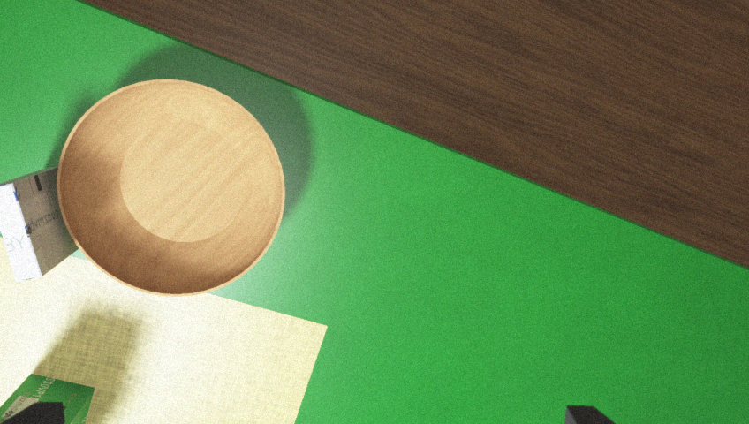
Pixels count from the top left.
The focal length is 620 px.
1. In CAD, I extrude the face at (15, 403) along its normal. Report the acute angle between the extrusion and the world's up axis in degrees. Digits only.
90
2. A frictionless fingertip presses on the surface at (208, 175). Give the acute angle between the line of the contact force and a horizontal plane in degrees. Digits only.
90
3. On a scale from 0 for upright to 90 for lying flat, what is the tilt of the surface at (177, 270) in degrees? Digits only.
40
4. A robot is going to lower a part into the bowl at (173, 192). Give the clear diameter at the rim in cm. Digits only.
14.6
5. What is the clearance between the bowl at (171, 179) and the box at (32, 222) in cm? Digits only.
0.5
